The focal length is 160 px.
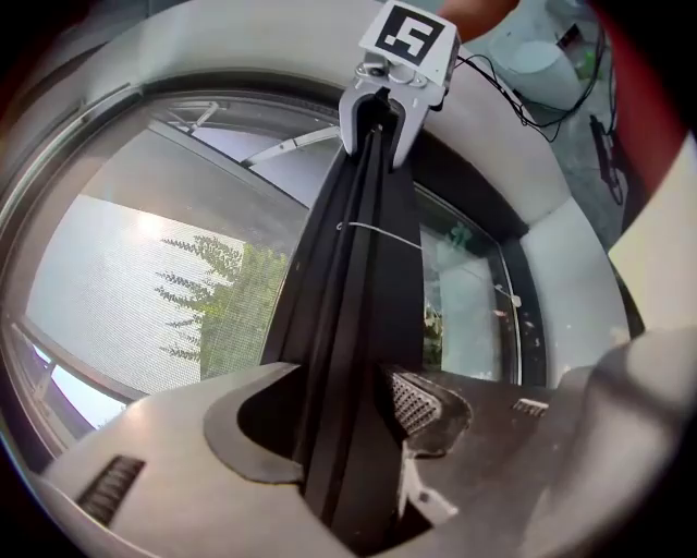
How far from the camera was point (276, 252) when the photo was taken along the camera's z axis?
47.5cm

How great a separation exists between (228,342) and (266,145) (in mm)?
540

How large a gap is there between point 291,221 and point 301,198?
0.099 metres

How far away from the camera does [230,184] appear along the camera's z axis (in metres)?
0.405

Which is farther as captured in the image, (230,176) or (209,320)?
(230,176)

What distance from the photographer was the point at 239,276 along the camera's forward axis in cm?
39.0

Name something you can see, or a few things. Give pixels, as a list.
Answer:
- black metal window-screen rail [359, 274]

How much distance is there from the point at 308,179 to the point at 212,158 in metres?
0.318

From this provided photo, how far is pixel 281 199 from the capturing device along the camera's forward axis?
496 millimetres

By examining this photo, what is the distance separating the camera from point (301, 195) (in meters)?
0.531

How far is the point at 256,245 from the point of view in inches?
17.22

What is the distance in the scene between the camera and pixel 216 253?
35.9 cm

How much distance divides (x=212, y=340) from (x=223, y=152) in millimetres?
546

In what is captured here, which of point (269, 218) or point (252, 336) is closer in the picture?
point (252, 336)

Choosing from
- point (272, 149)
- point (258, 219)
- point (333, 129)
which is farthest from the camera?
point (258, 219)

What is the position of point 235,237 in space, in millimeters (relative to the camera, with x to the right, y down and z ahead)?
(-308, -119, 401)

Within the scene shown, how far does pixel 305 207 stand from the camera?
569 millimetres

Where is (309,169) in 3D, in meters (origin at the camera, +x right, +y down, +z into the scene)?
(-0.111, -0.337, 0.440)
